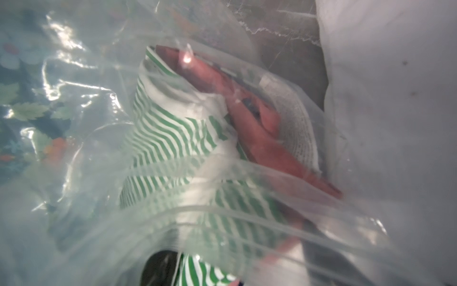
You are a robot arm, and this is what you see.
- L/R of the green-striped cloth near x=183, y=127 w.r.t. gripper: left
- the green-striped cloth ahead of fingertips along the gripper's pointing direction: 1.6 cm
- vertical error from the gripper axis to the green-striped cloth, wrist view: up: 5.6 cm
